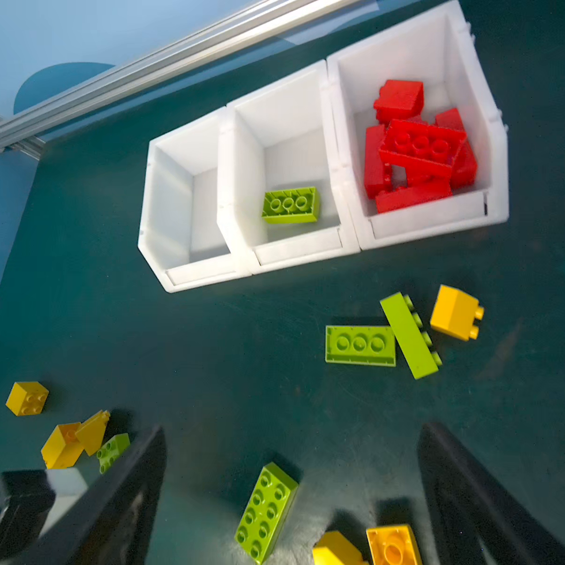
Input: Should I tell a person facing the camera to turn to their left from the yellow lego at (458, 309) to find the green brick at (276, 487)?
1. yes
2. no
Output: 2
Input: In a mirror-image copy of the picture, is the yellow lego at (458, 309) farther right than the green brick at (276, 487)?
1. yes
2. no
Output: 2
